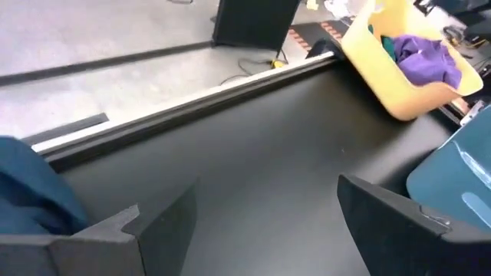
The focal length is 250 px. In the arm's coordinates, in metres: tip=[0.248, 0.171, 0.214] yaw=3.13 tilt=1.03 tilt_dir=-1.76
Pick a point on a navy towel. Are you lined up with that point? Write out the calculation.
Navy towel: pixel (31, 192)
Where the gripper would land if it went straight down: (201, 272)
Offset right in the picture ≈ -0.172 m
Offset up in the picture ≈ 0.048 m
Picture right, in the arm's axes = (cos(yaw), sin(yaw)) = (cos(3.13), sin(3.13)) = (-1.000, 0.012)
Picture up, in the arm's axes = (-sin(yaw), cos(yaw)) = (-0.012, -1.000)
Move = offset right × picture right + offset up × picture up = -0.172 × (-1.000, 0.012) + 0.048 × (-0.012, -1.000) = (0.171, -0.050) m
Target = tip + move = (0.248, 0.171) + (0.171, -0.050) = (0.419, 0.121) m
Length of the move = √(0.171² + (-0.050)²) = 0.178 m
Lined up (within 0.02 m)? 0.178 ≥ 0.02, so no
